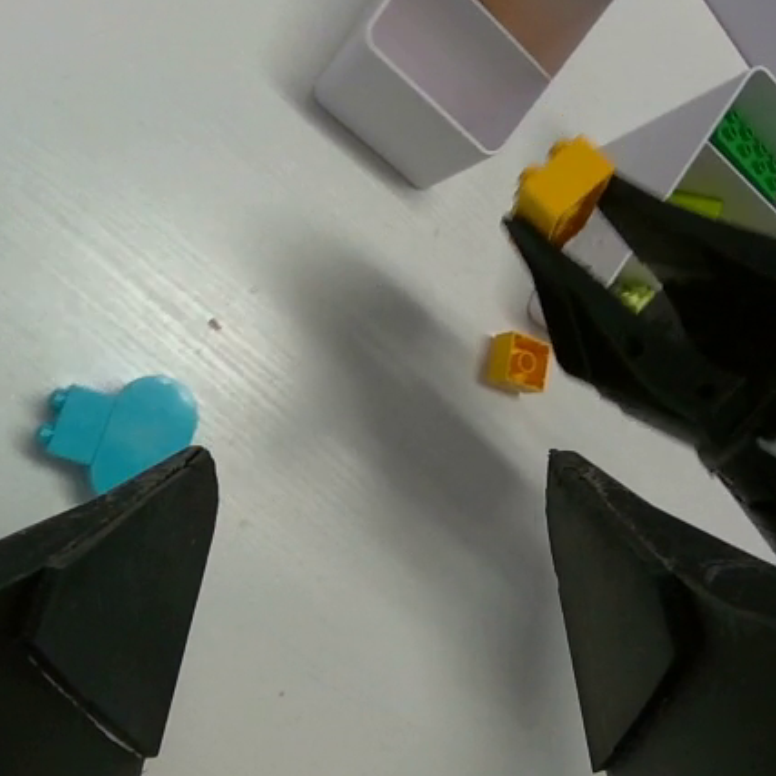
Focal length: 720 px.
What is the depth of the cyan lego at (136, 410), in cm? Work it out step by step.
Real span ~ 6.3 cm
Edge pixels: (53, 455), (184, 385)
Span in pixels = sqrt((184 - 53)**2 + (455 - 385)**2) = 149 px
Distance from the camera = focal length * real span / span in pixels = 720 * 6.3 / 149 = 30.4 cm
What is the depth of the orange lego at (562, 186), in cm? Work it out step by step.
Real span ~ 3.7 cm
Edge pixels: (533, 226), (592, 146)
Span in pixels = sqrt((592 - 533)**2 + (226 - 146)**2) = 99 px
Distance from the camera = focal length * real span / span in pixels = 720 * 3.7 / 99 = 26.9 cm
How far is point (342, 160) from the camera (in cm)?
41.6
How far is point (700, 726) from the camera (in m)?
0.071
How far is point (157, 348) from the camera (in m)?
0.357
